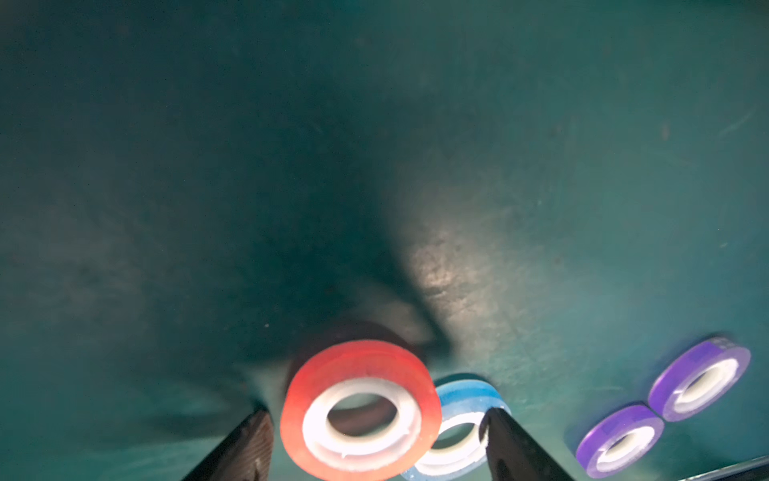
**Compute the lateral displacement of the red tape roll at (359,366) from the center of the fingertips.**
Left 0.7 cm

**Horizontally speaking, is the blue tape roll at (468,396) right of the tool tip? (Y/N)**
Y

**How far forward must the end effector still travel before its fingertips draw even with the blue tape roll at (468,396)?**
1.0 cm

